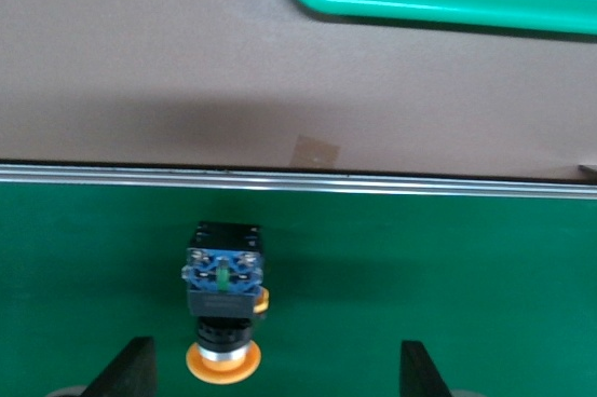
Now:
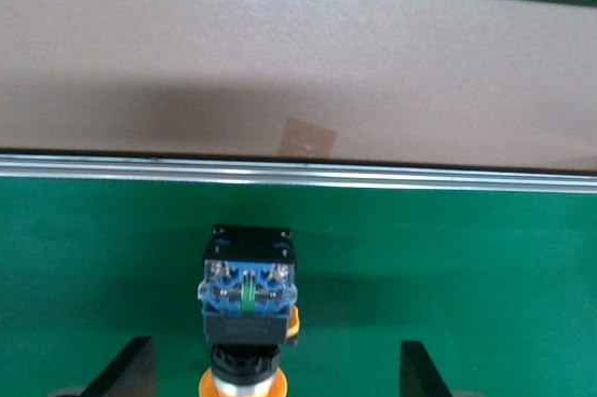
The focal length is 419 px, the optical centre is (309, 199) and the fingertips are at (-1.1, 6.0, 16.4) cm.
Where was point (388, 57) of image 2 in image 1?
[383, 84]
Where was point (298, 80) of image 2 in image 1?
[307, 103]
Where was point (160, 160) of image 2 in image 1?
[169, 170]
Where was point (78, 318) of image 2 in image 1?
[90, 295]
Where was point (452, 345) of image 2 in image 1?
[440, 325]
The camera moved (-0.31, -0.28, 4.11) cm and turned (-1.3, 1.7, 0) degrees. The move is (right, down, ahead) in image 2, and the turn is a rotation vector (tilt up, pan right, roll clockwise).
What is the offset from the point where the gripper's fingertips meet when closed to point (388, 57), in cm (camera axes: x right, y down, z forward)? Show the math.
Same point in image 1: (383, 84)
Lens distortion: small
Without the rotation = (383, 84) rotated by (1.3, -1.7, 0) degrees = (371, 74)
Disparity in x = 371 - 388 = -17 px
Pixels from centre = 371 - 309 = 62 px
Depth = (focal length * move right - pixels from centre * move ahead) / disparity = (419 * (-0.31) - 62 * 4.11) / (-17) = (-129.89 - 254.82) / (-17) = -384.71 / (-17) = 22.6 cm
Right of the camera = (x - centre x) * depth / focal length = (388 - 309) * 22.6 / 419 = 4.3 cm
Down from the camera = (y - centre y) * depth / focal length = (57 - 199) * 22.6 / 419 = -7.7 cm
Offset = (right, down, depth) - fingertips = (4.3, -7.7, 22.6) - (-1.1, 6.0, 16.4) = (5.4, -13.7, 6.2) cm
Between the fingers? no
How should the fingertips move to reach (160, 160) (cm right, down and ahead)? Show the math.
Same point in image 1: (169, 170)
Lens distortion: small
Without the rotation = (169, 170) rotated by (1.3, -1.7, 0) degrees = (155, 160)
Disparity in x = 155 - 160 = -5 px, too small to triangulate
Depth: about 17.8 cm
Right of the camera = (x - centre x) * depth / focal length = (160 - 309) * 17.8 / 419 = -6.3 cm
Down from the camera = (y - centre y) * depth / focal length = (160 - 199) * 17.8 / 419 = -1.7 cm
Offset = (right, down, depth) - fingertips = (-6.3, -1.7, 17.8) - (-1.1, 6.0, 16.4) = (-5.2, -7.7, 1.4) cm
Between the fingers? no
